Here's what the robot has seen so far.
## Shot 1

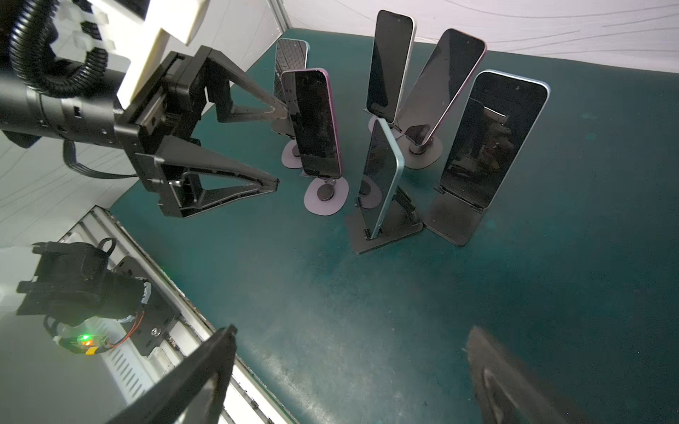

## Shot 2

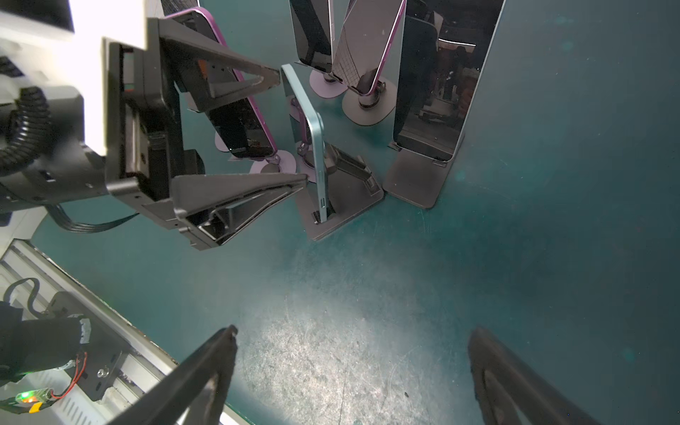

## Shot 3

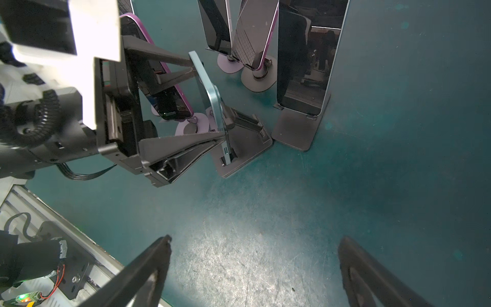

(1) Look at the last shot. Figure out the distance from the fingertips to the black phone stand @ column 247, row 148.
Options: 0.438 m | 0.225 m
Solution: 0.225 m
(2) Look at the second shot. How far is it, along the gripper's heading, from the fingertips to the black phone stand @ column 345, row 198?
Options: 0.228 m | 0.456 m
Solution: 0.228 m
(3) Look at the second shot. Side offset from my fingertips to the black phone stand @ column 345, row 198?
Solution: Left by 0.005 m.
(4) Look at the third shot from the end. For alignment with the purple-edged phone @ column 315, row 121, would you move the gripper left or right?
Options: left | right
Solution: left
